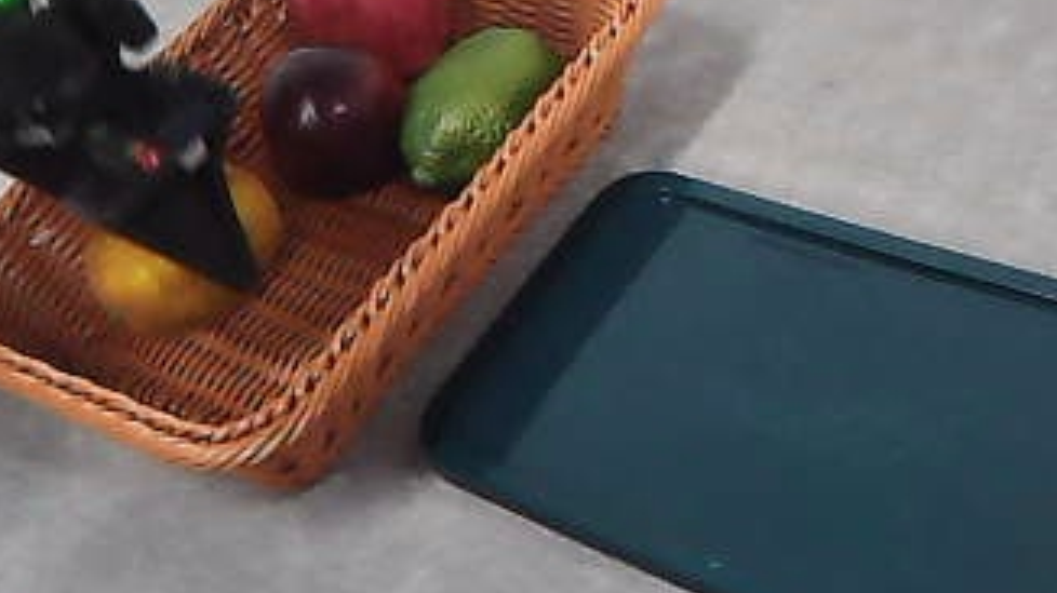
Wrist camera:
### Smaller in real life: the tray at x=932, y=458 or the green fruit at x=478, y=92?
the green fruit

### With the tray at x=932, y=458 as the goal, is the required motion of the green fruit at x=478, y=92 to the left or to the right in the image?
right

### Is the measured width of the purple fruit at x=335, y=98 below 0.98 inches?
no

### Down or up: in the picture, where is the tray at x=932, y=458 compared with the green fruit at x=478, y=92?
down

